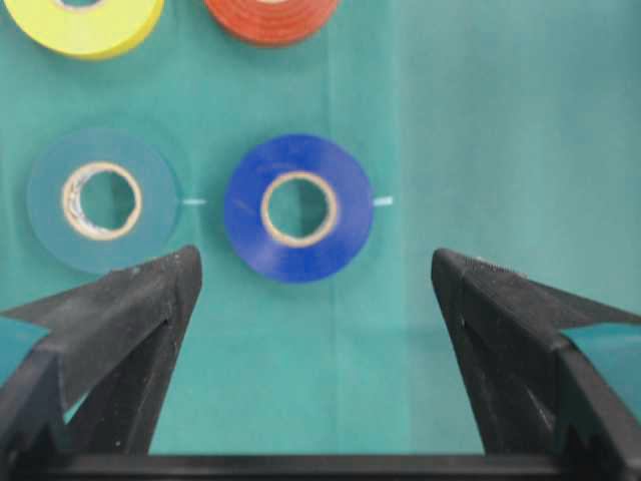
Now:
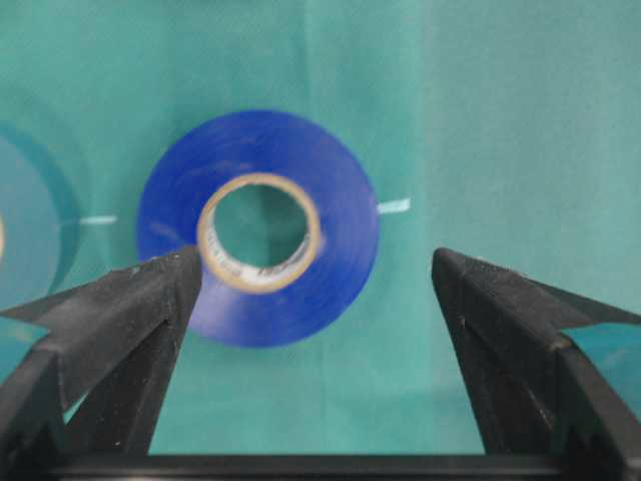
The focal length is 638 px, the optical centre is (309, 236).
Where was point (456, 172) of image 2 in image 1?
[422, 180]
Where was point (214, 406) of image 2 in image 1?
[261, 330]
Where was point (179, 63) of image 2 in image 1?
[251, 105]
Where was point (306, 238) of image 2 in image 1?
[328, 214]
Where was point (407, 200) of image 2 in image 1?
[390, 197]
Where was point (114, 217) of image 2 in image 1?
[205, 200]
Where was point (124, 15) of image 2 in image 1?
[219, 75]
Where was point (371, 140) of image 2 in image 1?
[368, 157]
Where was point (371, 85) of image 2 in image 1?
[369, 123]
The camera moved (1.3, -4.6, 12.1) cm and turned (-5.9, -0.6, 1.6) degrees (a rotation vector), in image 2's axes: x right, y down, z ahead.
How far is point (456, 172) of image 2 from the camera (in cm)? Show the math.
Match in image 1: (422, 180)
Lens distortion: small
With the camera's turn undone = (422, 180) rotated by (5.9, 0.6, -1.6) degrees = (428, 109)
Shift in y = 109 - 172 = -63 px
Pixels from centre = 109 - 236 = -127 px
Depth = (focal length * move down - pixels from centre * move ahead) / shift = (638 * (-4.6) - (-127) * 12.1) / (-63) = (-2934.8 - (-1536.7)) / (-63) = -1398.1 / (-63) = 22.2 cm
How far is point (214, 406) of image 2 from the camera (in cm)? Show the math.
Match in image 1: (261, 330)
Lens distortion: small
With the camera's turn undone = (261, 330) rotated by (5.9, 0.6, -1.6) degrees = (270, 265)
Shift in y = 265 - 406 = -141 px
Pixels from centre = 265 - 236 = 29 px
Depth = (focal length * move down - pixels from centre * move ahead) / shift = (638 * (-4.6) - 29 * 12.1) / (-141) = (-2934.8 - 350.9) / (-141) = -3285.7 / (-141) = 23.3 cm
